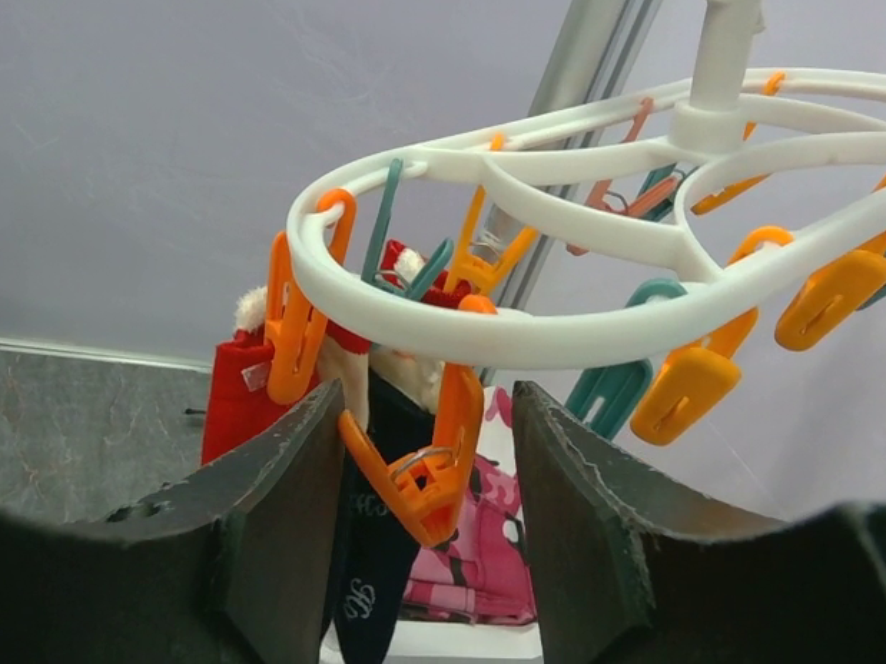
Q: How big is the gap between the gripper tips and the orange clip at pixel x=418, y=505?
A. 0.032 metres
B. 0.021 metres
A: A.
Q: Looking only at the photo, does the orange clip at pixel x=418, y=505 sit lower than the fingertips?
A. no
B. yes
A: B.
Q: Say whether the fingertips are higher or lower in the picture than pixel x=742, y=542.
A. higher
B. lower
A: A.
